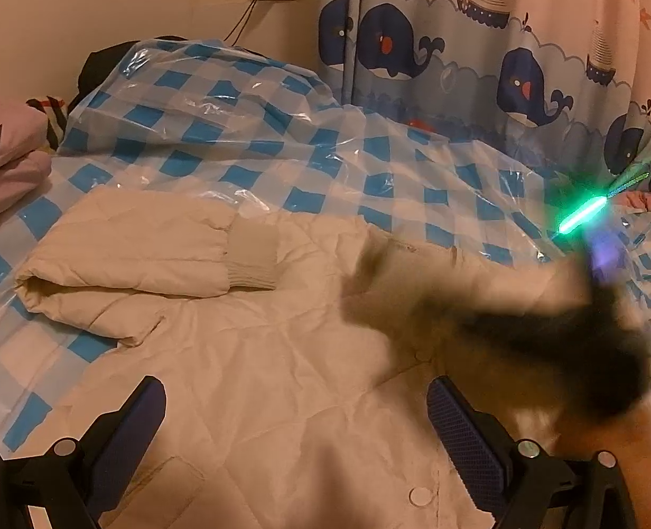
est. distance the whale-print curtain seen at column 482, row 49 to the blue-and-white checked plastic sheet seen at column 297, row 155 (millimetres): 693
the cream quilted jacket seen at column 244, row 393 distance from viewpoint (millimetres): 212
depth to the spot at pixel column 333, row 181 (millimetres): 556
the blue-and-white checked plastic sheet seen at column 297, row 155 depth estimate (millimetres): 560
